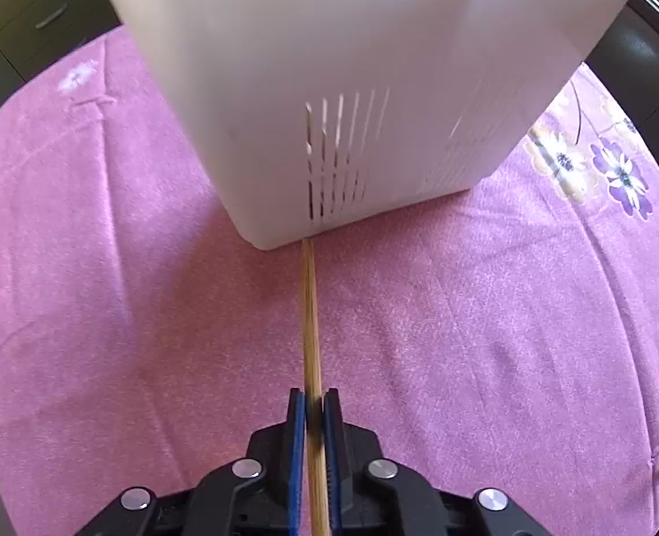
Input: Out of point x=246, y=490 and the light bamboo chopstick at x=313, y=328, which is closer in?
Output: point x=246, y=490
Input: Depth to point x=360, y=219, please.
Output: 17 cm
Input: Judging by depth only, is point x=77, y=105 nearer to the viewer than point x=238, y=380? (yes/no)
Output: no
